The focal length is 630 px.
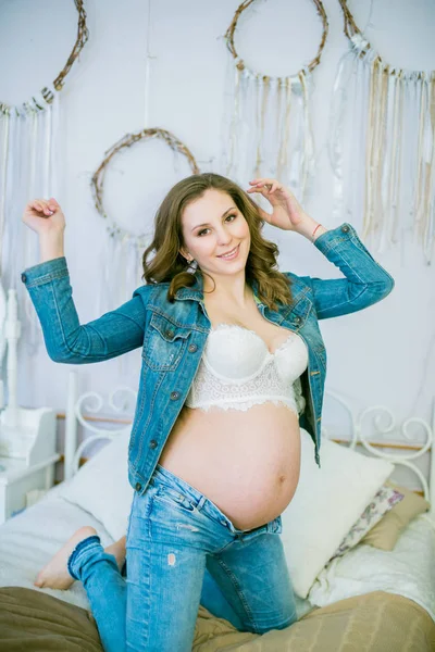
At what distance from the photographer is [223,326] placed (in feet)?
4.95

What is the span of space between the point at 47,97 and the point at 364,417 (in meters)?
1.95

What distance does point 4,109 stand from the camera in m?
2.83

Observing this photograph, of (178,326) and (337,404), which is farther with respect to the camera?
(337,404)

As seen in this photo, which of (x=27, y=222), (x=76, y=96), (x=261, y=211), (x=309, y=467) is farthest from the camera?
(x=76, y=96)

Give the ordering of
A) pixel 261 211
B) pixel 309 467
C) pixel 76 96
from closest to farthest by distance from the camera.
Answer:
pixel 261 211
pixel 309 467
pixel 76 96

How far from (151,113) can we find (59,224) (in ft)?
4.91

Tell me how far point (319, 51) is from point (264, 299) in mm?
1349

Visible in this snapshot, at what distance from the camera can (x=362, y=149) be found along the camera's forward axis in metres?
2.57

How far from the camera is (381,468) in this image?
7.51 feet

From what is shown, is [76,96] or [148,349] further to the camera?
[76,96]

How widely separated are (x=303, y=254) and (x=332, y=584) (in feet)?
4.22

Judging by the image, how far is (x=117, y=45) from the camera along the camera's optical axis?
2.74 meters

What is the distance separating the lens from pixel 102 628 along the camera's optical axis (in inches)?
60.5

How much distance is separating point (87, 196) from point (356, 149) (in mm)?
1170

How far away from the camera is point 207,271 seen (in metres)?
1.64

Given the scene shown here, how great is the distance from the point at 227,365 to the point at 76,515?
46.4 inches

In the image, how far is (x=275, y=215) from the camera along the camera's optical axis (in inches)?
70.2

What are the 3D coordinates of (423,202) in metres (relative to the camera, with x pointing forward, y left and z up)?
(2.51, -0.82, 0.49)

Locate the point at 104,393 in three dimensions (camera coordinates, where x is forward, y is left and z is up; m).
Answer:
(2.85, 0.51, -0.31)

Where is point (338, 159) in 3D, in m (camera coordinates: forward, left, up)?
(2.59, -0.50, 0.68)

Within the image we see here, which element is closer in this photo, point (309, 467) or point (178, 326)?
point (178, 326)

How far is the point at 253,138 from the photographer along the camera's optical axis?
8.66ft
